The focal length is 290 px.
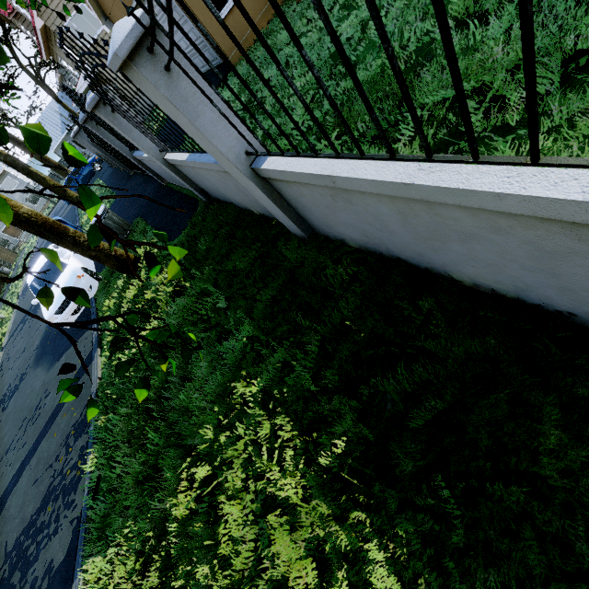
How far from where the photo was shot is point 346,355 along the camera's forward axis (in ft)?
8.99

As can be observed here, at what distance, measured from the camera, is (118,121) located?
16.9 ft

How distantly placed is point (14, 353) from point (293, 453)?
15.8 meters

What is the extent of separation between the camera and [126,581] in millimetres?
3189

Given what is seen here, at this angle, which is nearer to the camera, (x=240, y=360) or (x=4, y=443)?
(x=240, y=360)

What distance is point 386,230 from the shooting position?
242 cm

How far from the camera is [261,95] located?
22.0 ft

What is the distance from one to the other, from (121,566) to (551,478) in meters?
4.26

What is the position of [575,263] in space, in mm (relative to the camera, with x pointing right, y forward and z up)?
(1361, 1426, 149)

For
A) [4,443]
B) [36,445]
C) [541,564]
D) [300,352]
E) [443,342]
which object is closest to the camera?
[541,564]

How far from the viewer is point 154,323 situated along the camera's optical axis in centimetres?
538

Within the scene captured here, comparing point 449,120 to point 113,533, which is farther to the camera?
point 113,533

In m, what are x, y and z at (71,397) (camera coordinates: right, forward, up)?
(-1.17, 1.54, -0.54)

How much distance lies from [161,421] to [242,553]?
2277 millimetres

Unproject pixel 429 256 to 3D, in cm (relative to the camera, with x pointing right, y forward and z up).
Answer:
(108, 237, 31)

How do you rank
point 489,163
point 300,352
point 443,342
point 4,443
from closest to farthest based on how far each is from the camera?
point 489,163 < point 443,342 < point 300,352 < point 4,443

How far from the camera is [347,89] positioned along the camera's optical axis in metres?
4.33

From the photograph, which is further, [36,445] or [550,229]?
[36,445]

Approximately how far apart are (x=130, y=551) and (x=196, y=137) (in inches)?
175

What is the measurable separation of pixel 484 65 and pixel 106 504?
6787 mm

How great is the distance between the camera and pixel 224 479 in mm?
2895

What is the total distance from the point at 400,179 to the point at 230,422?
289 cm

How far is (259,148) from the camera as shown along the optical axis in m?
3.01
